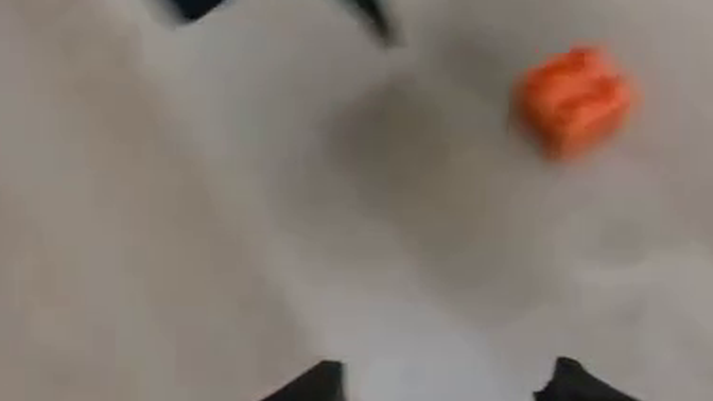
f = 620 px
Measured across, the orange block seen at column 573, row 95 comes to 38 mm.
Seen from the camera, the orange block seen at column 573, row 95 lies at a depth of 231 mm.
